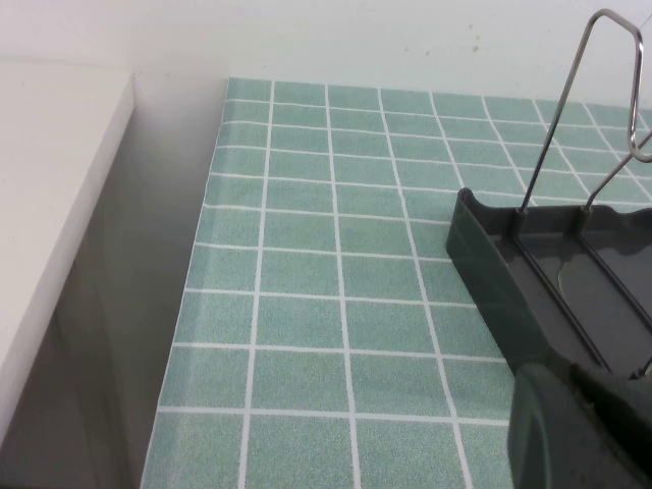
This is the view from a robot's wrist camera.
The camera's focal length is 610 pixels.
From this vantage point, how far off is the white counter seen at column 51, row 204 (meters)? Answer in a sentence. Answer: The range from the camera to the white counter seen at column 51, row 204 is 0.438 m.
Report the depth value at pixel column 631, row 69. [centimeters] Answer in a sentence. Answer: Pixel column 631, row 69 lies at roughly 61.5 cm from the camera.
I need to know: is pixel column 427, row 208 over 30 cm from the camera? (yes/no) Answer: Yes
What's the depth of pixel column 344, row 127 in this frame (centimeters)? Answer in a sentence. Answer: Measured from the camera, pixel column 344, row 127 is 56.1 cm away.
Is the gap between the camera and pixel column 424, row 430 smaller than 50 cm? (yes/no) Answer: Yes
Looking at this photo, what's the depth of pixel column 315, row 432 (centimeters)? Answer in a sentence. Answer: Pixel column 315, row 432 is at a depth of 30.1 cm.
